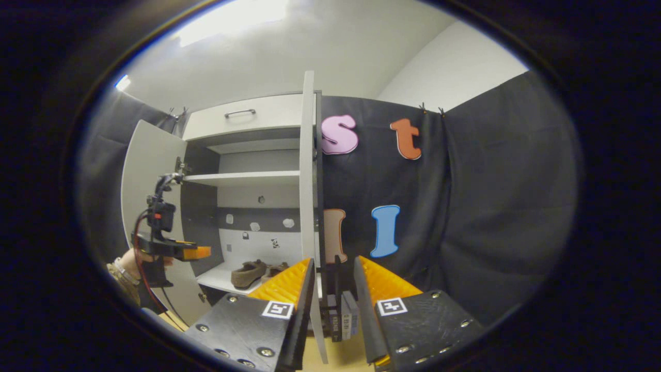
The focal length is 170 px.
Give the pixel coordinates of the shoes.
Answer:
(248, 272)

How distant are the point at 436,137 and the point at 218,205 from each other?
1.26 metres

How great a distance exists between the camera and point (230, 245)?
68.3 centimetres

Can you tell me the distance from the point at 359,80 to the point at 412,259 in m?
2.10

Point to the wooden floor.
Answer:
(356, 356)

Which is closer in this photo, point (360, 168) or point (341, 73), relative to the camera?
point (360, 168)

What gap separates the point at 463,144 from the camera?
26.06 inches

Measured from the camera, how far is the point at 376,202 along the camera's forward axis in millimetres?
689

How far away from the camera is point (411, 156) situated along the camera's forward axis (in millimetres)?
734

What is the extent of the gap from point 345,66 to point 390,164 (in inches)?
60.42

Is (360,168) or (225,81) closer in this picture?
(360,168)

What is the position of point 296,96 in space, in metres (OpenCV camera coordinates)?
(-0.114, -0.351, 0.459)

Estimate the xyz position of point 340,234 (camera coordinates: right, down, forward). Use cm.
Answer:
(3.9, 21.1, 66.1)

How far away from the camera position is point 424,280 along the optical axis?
0.68m

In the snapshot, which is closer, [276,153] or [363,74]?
[276,153]

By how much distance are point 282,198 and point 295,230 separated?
179mm

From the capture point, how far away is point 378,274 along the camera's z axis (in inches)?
4.27

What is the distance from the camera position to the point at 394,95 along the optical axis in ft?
5.00

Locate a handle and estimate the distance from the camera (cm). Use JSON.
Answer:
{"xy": [240, 112], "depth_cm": 43.8}

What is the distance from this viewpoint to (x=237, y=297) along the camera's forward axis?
64 millimetres
